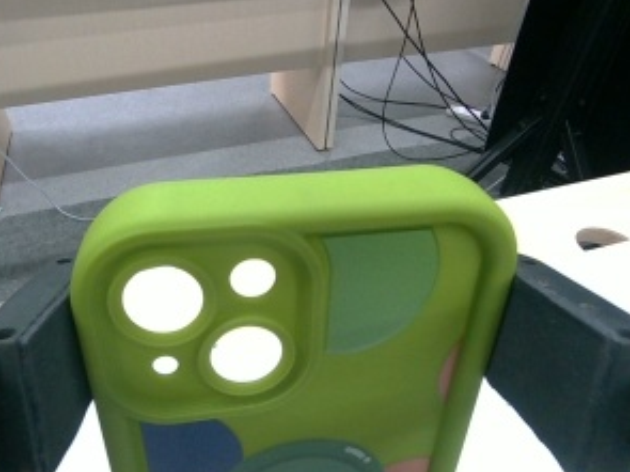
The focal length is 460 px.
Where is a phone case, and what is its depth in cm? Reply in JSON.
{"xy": [287, 297], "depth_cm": 7.0}
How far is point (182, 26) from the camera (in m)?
1.34
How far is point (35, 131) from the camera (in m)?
1.91
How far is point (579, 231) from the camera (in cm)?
41.3
